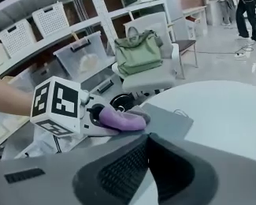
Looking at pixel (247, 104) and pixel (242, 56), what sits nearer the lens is pixel (247, 104).
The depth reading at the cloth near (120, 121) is 275mm.
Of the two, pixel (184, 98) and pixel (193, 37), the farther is pixel (193, 37).
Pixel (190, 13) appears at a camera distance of 1789mm.
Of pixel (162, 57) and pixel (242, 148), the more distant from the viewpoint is pixel (162, 57).
